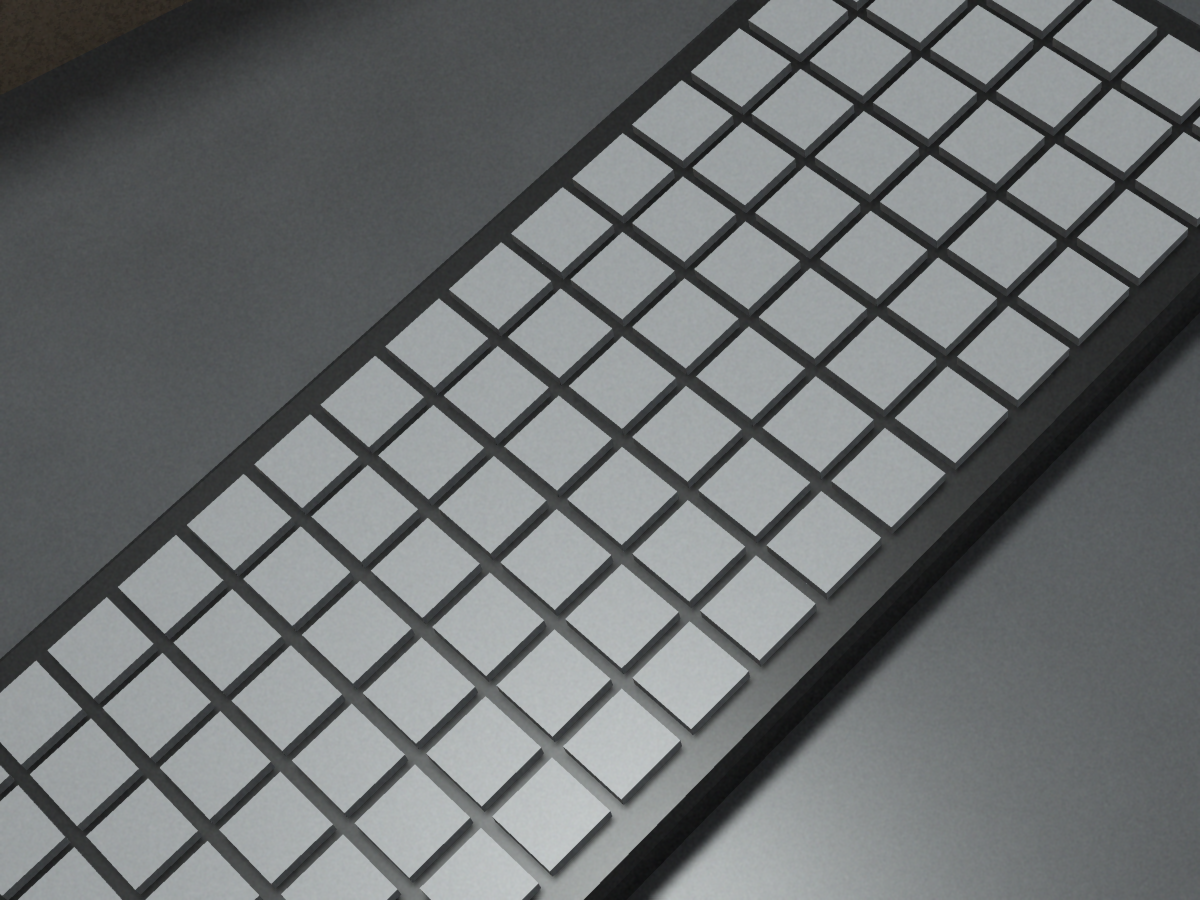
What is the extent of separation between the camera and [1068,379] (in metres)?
0.443

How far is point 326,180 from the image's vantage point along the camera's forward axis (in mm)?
517

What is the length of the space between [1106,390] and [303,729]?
176mm

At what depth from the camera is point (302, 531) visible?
17.74 inches

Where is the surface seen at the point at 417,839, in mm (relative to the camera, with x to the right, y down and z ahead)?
(-35, 74, 414)

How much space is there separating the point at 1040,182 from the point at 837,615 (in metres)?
0.108

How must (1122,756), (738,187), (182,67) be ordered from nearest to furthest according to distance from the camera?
(1122,756)
(738,187)
(182,67)

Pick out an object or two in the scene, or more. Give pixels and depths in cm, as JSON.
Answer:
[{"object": "keyboard", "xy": [625, 470], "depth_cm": 44.6}]

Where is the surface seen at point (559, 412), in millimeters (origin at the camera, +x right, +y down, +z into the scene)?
(-8, -8, 455)

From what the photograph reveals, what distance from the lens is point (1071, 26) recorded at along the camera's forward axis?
0.483 m

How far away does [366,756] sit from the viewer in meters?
0.424

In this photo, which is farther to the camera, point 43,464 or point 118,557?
point 43,464

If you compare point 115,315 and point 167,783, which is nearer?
point 167,783

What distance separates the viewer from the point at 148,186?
1.720ft

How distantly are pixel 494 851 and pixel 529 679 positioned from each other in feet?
0.115

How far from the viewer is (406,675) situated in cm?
43.1

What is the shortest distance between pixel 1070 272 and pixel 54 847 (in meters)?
0.235

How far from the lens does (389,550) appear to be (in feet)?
1.472
